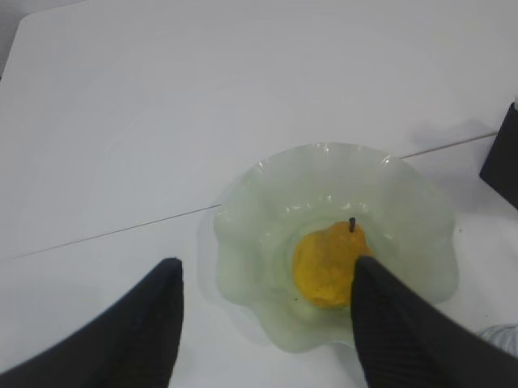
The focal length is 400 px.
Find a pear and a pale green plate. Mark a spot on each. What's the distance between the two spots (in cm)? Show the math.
Pear: at (324, 266), depth ~ 32.9 cm
Pale green plate: at (243, 210), depth ~ 40.5 cm
Difference in the image plane ~ 8.1 cm
Depth difference = 40.5 - 32.9 = 7.6 cm
Straight-line distance = sqrt(difference in the image plane**2 + depth difference**2) = sqrt(8.1**2 + 7.6**2) = 11.1 cm
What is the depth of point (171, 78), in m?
0.635
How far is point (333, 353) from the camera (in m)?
0.347
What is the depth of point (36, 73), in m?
0.700
